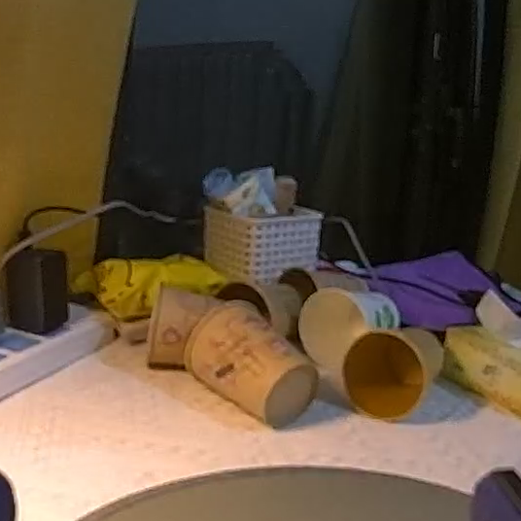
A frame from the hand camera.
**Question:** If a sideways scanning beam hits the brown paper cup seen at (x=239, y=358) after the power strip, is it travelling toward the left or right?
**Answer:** right

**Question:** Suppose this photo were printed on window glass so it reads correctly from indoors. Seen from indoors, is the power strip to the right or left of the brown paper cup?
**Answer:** left

